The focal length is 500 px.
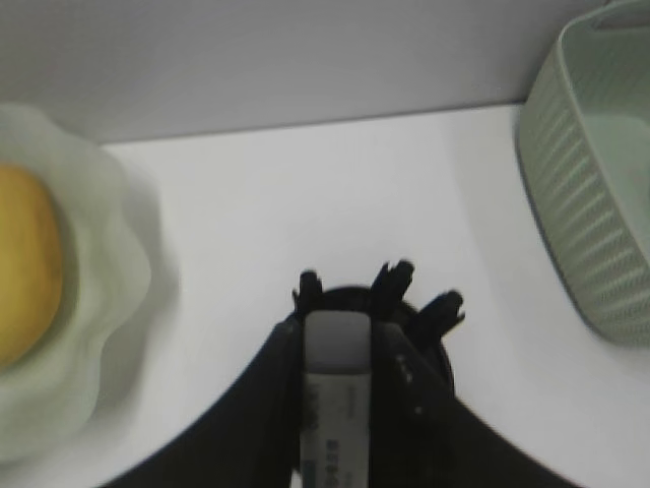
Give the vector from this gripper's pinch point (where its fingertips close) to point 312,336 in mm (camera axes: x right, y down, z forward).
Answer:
(-5, -8, -11)

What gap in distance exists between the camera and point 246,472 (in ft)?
0.208

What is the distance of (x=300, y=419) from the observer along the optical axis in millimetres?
108

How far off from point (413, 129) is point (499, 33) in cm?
8.9

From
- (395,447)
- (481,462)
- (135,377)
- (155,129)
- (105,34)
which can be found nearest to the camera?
(481,462)

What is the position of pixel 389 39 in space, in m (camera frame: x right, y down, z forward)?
(0.040, -0.118, 0.315)

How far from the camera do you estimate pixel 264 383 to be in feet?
0.292

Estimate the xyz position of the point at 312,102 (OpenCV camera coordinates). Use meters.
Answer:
(-0.009, -0.090, 0.358)

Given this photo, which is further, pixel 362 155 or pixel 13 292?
pixel 362 155

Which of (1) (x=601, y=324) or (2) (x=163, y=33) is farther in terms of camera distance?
(1) (x=601, y=324)

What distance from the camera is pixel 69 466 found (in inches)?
10.93

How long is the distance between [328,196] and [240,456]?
29.5 centimetres

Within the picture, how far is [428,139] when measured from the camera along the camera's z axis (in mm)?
384

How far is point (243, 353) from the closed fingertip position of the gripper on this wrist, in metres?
0.202

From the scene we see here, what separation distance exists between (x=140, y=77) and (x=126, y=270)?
0.117 meters

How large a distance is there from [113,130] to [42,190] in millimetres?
68

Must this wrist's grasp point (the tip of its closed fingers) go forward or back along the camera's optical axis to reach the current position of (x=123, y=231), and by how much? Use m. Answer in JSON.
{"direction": "forward", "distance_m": 0.160}

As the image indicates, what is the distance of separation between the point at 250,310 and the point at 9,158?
0.172 meters

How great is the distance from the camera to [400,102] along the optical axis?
0.378 meters

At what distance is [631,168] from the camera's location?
388mm

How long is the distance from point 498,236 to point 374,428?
274 millimetres

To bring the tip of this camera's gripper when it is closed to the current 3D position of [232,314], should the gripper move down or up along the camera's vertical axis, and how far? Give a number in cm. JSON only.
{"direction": "down", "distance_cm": 2.4}

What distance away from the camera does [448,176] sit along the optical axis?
37.3 centimetres

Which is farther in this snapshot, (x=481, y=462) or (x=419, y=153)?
(x=419, y=153)

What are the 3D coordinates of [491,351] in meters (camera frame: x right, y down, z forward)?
(0.107, 0.079, 0.323)

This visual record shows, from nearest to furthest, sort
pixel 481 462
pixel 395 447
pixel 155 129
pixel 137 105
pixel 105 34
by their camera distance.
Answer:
pixel 481 462
pixel 395 447
pixel 105 34
pixel 137 105
pixel 155 129

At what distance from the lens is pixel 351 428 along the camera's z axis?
10.7 cm
